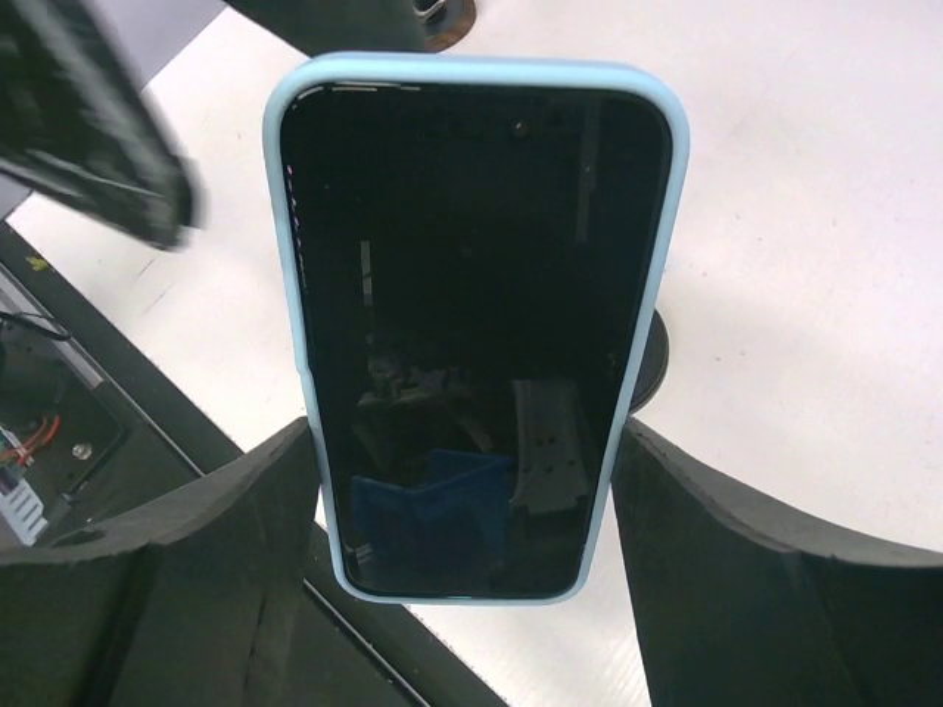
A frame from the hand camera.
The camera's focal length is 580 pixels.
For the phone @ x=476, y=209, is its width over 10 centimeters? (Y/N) N
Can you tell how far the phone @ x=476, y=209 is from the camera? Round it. About 11 centimeters from the camera.
